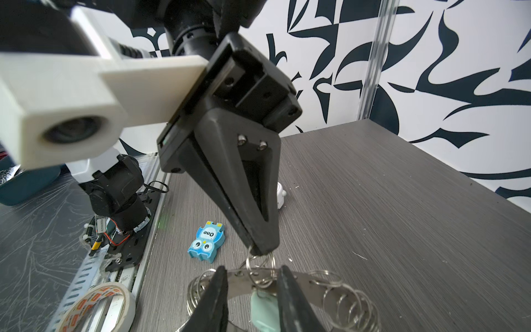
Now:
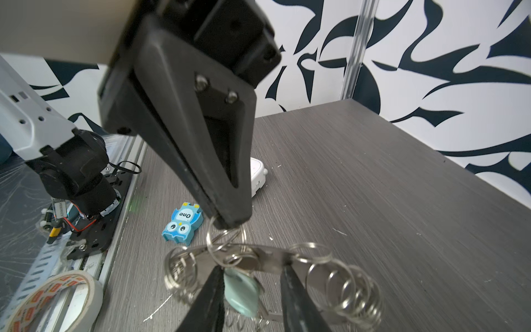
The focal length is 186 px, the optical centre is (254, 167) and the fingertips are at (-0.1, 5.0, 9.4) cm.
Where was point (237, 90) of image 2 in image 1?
[267, 140]
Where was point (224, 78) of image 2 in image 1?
[257, 132]
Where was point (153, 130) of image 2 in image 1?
[205, 175]
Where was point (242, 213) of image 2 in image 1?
[272, 243]
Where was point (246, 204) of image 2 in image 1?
[275, 235]
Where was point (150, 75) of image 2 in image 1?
[207, 139]
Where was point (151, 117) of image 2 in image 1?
[205, 167]
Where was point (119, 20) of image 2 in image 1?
[181, 92]
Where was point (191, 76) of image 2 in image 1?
[235, 136]
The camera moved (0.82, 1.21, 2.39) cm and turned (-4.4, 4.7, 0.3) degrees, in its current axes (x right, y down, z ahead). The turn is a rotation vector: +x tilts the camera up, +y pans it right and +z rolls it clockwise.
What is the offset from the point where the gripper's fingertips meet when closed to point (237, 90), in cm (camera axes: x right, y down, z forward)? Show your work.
Same point in image 1: (267, 140)
Lens distortion: small, but non-square pixels can throw off triangulation
Depth ~ 10.5 cm
Right of the camera ~ -0.9 cm
Down from the camera ~ -4.1 cm
Offset = (right, down, depth) - fingertips = (-0.9, -4.1, 10.5) - (-0.1, 5.0, 9.4) = (-0.8, -9.1, 1.1) cm
Would the fingertips close on that exact spot? no
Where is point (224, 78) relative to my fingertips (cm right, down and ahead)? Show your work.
Same point in image 1: (257, 132)
Lens distortion: small
Corrected for the turn = (257, 132) rotated by (4.4, -4.7, -0.3) degrees = (241, 117)
Parallax in y = 117 - 78 = 39 px
Pixels from centre = 117 - 167 = -50 px
Depth = (focal length * move down - pixels from centre * move ahead) / parallax = (186 * 1.21 - (-50) * 2.39) / 39 = (225.06 - (-119.5)) / 39 = 344.56 / 39 = 8.8 cm
Right of the camera ~ -1.4 cm
Down from the camera ~ -4.0 cm
Offset = (right, down, depth) - fingertips = (-1.4, -4.0, 8.8) - (-0.1, 5.0, 9.4) = (-1.3, -9.0, -0.6) cm
Would the fingertips close on that exact spot? no
